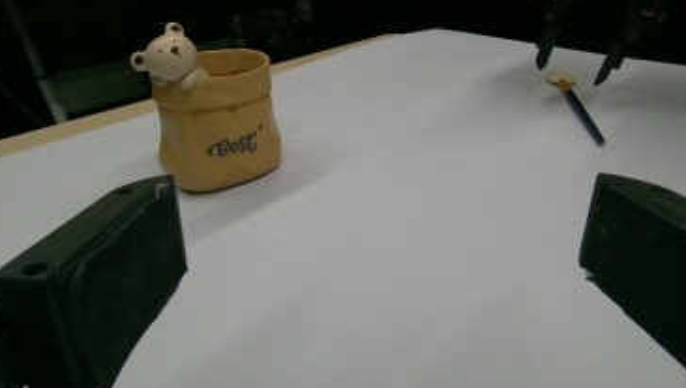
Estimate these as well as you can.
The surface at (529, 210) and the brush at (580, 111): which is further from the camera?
The brush at (580, 111), by depth.

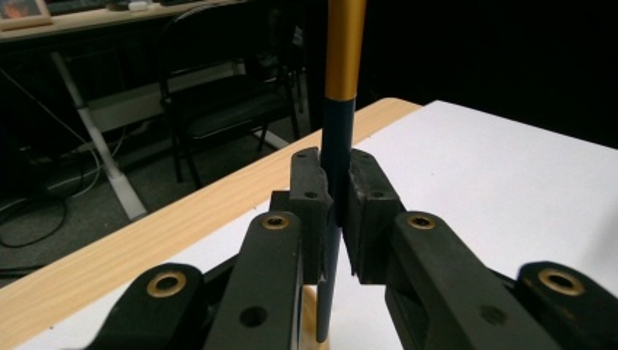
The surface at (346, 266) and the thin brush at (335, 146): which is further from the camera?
The surface at (346, 266), by depth.

